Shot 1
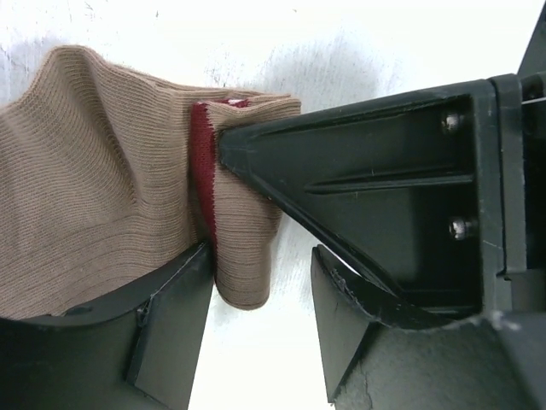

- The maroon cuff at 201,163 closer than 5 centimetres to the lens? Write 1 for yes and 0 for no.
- 0
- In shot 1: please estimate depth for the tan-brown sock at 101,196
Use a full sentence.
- The distance between the lens and the tan-brown sock at 101,196 is 11.0 centimetres.
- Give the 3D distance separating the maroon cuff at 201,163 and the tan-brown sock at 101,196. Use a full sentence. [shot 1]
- The distance separating the maroon cuff at 201,163 and the tan-brown sock at 101,196 is roughly 3.5 centimetres.
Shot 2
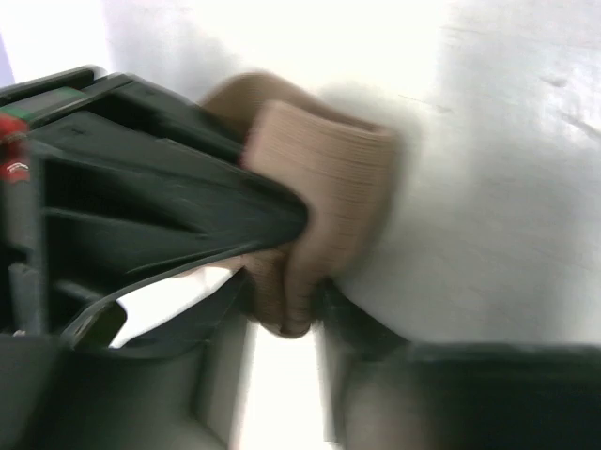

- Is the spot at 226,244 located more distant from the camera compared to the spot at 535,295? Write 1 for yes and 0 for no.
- 1
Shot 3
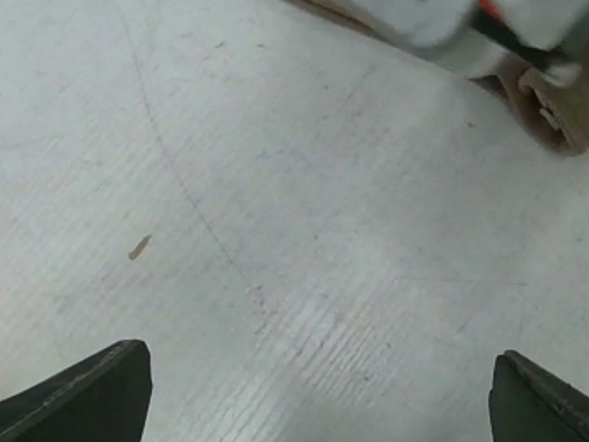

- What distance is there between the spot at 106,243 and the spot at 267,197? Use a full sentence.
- The vector from the spot at 106,243 to the spot at 267,197 has a length of 6.7 centimetres.
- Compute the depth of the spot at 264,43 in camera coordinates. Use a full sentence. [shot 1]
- Relative to the camera, the spot at 264,43 sits at a depth of 13.2 centimetres.
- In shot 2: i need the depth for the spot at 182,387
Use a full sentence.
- The range from the camera to the spot at 182,387 is 5.6 centimetres.
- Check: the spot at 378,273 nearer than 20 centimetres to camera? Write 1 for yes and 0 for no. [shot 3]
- 0
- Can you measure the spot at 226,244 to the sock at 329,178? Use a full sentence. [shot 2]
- distance from the spot at 226,244 to the sock at 329,178 is roughly 4.0 centimetres
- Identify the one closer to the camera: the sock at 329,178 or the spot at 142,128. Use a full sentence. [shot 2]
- Checking the sock at 329,178 against the spot at 142,128, the one with less depth is the sock at 329,178.
